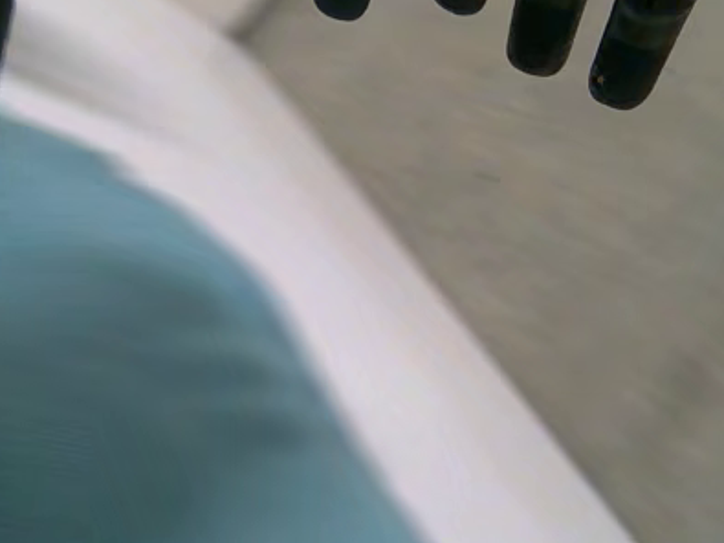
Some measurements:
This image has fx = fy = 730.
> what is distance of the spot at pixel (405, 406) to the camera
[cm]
~45.5 cm
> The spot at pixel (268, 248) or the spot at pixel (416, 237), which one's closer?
the spot at pixel (268, 248)
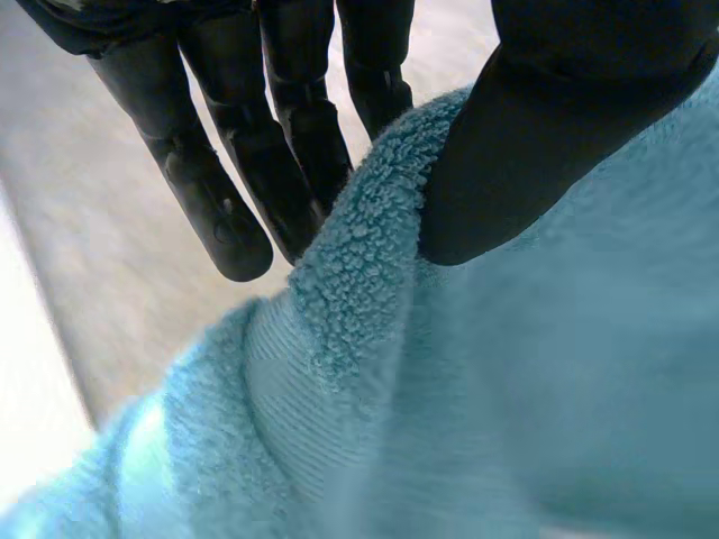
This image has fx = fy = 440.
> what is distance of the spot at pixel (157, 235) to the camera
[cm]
~76.8 cm
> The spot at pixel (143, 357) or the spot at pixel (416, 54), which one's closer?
the spot at pixel (143, 357)
